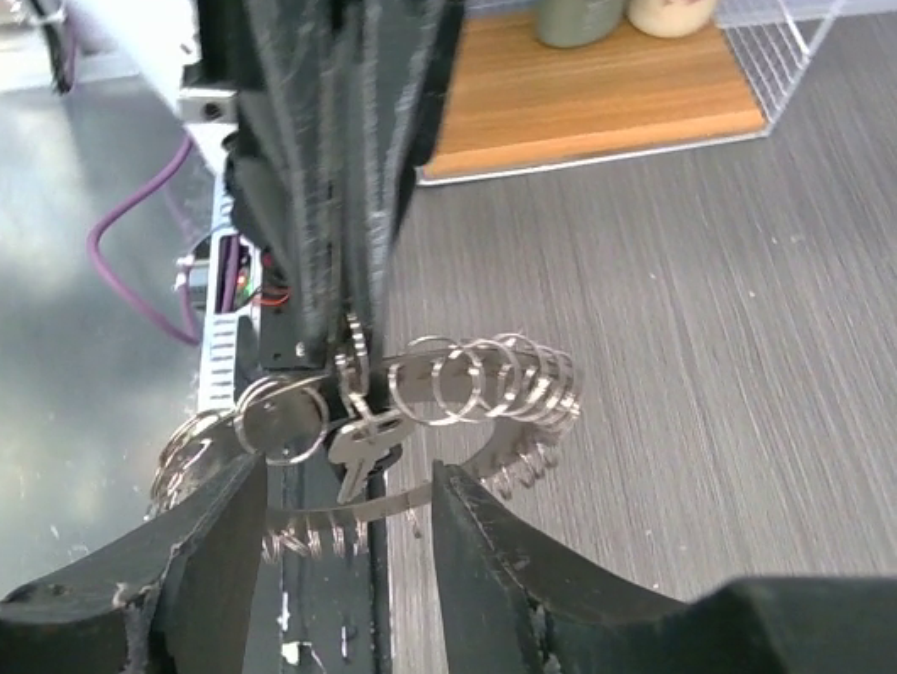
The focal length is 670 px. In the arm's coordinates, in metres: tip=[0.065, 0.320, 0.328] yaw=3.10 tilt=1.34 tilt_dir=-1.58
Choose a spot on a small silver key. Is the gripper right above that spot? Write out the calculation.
Small silver key: at (364, 444)
Going straight down, the gripper lands at: (402, 636)
Gap right in the picture ≈ 0.003 m
Gap up in the picture ≈ 0.014 m
Picture right, in the arm's axes = (cos(yaw), sin(yaw)) = (cos(3.10), sin(3.10)) = (-0.999, 0.042)
Picture up, in the arm's axes = (-sin(yaw), cos(yaw)) = (-0.042, -0.999)
Move = gap right × picture right + gap up × picture up = 0.003 × (-0.999, 0.042) + 0.014 × (-0.042, -0.999) = (-0.004, -0.014) m
Goal = tip + move = (0.065, 0.320) + (-0.004, -0.014) = (0.061, 0.306) m
Distance to move = √((-0.004)² + (-0.014)²) = 0.015 m
Lined up (within 0.02 m)? 0.015 < 0.02, so yes
